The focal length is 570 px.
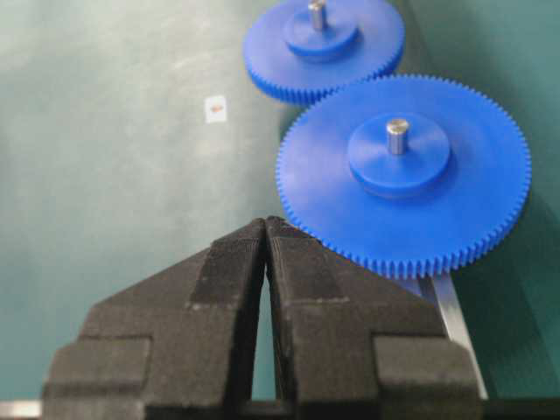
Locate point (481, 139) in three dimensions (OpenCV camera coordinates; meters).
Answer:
(0.122, -0.047, 0.339)

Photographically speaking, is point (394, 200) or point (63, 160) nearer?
point (394, 200)

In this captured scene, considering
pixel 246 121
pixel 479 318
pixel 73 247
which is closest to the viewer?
pixel 479 318

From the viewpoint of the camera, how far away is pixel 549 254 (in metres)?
0.343

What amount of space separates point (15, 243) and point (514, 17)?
0.435m

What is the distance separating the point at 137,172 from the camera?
443 mm

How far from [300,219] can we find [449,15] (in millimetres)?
269

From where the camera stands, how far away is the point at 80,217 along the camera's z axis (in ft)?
1.398

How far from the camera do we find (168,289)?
9.7cm

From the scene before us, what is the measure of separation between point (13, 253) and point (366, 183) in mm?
264

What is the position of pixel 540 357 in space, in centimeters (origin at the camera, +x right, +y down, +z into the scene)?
(14.4, 7.6, 30.9)

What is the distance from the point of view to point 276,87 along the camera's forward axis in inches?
15.65

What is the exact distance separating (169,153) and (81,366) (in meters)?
0.385

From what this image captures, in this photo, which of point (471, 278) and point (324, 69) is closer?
point (471, 278)

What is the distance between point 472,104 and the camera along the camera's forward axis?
0.355m

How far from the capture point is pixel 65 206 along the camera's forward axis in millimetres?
436

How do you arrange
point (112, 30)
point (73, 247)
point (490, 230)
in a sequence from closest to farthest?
point (490, 230) → point (73, 247) → point (112, 30)

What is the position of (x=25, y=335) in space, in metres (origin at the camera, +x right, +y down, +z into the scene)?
(-0.165, 0.077, 0.374)

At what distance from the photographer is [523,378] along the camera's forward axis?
304 millimetres

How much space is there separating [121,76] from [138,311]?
0.471m

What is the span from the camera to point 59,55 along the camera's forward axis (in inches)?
21.82

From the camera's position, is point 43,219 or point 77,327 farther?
point 43,219

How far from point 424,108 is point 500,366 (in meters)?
0.161
